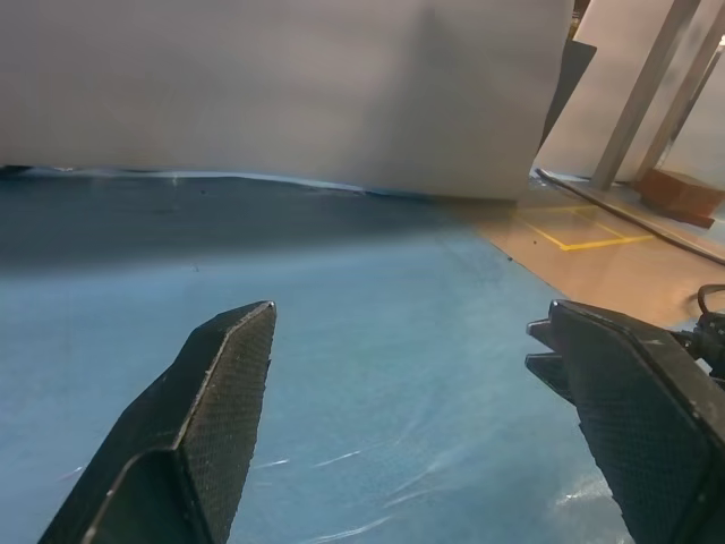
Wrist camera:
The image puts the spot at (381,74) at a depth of 567 mm.
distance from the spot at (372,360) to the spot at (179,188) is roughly 355 mm
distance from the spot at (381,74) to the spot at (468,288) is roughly 307 mm
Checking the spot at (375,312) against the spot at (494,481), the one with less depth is the spot at (494,481).
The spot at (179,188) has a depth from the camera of 535 mm.
